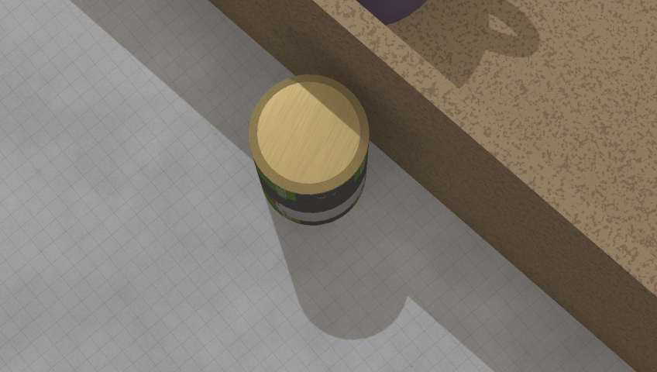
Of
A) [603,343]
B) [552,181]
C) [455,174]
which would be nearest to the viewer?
[552,181]

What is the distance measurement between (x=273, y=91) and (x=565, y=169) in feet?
0.63

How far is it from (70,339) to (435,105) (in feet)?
0.95

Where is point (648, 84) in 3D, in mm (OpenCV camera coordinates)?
(161, -51, 1012)

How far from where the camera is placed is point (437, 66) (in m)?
1.01

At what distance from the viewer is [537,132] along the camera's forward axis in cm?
100.9

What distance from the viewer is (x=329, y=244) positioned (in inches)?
39.60

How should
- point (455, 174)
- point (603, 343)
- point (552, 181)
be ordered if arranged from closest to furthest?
point (552, 181), point (455, 174), point (603, 343)

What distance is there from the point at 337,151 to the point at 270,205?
0.14 meters

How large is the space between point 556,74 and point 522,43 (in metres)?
0.02

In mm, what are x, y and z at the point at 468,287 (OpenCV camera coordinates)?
(70, 50, 1003)

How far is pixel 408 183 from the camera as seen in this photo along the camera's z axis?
39.75 inches

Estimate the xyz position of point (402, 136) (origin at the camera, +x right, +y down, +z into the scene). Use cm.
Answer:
(3.4, -2.3, 92.0)

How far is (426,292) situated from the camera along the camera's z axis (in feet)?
3.29

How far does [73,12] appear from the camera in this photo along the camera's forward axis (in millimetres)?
1022

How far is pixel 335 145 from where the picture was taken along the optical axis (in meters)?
0.88

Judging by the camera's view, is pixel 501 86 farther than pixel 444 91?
Yes

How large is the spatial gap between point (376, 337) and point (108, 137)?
168mm

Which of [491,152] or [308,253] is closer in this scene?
[491,152]

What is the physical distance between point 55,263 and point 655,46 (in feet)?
1.05

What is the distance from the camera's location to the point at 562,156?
100.8 cm

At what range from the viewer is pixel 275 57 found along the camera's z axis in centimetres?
101.5
